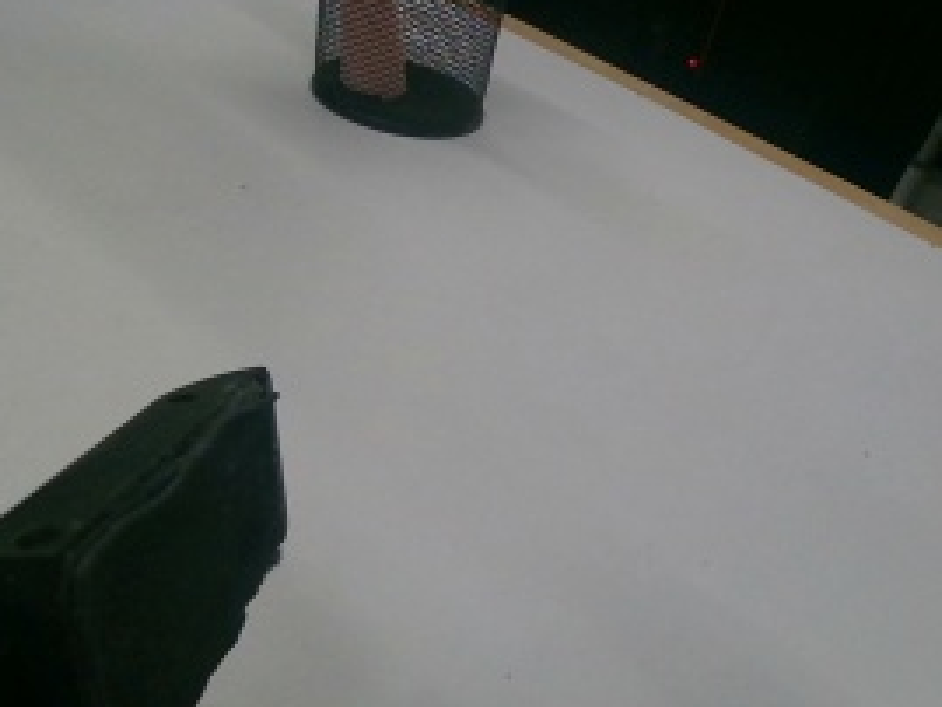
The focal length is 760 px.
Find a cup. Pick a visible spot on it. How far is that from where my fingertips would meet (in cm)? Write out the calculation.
Where the fingertips would meet: at (625, 391), depth ≈ 11.2 cm
Cup: at (411, 33), depth ≈ 32.1 cm
Ahead = object depth − fingertip depth = 32.1 − 11.2 = 20.9 cm
Right of the fingertips ≈ -7.4 cm
Down from the fingertips ≈ -13.9 cm
Straight-line distance = √(ahead² + right² + down²) = √(20.9² + (-7.4)² + (-13.9)²) = 26.2 cm
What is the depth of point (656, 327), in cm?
27.2
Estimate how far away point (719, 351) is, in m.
0.27
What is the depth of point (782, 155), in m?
0.53
